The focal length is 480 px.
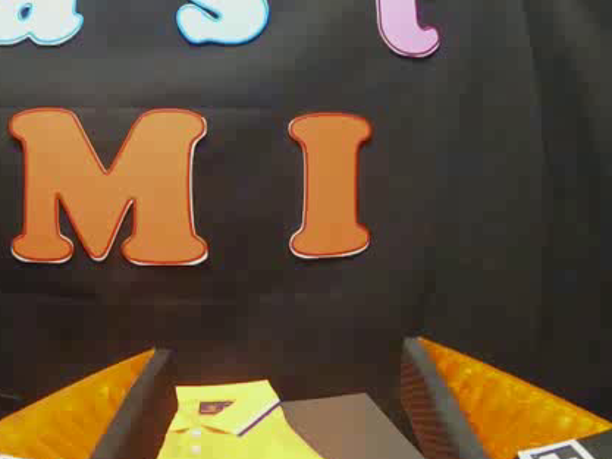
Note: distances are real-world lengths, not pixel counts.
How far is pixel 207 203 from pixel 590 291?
3.147 ft

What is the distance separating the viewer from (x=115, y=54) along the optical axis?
33.44 inches

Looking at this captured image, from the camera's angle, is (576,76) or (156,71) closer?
(156,71)

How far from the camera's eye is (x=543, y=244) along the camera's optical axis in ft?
3.79

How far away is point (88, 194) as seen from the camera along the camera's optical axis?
0.83 meters

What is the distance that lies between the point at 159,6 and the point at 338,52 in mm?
408

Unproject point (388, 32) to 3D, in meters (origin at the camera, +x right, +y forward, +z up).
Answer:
(0.196, 1.011, 0.513)

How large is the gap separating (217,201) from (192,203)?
0.05m

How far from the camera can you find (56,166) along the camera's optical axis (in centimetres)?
81.1

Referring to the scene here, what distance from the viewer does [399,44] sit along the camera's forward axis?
3.341 feet

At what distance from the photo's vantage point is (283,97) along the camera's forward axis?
94.2 cm

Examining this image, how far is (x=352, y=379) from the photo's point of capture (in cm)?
102.9

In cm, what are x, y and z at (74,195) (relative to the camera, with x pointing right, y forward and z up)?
(-43.1, 82.5, 6.1)

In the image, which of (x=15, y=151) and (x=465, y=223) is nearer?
(x=15, y=151)

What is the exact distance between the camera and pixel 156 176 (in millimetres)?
867

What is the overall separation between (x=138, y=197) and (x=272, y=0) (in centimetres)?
57.1

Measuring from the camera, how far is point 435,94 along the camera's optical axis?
3.430 ft

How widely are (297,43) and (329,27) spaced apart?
3.68 inches

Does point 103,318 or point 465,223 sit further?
point 465,223

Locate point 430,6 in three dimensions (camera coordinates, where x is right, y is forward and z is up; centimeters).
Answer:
(32.2, 105.3, 62.7)

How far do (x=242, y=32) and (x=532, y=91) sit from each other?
77.3 cm
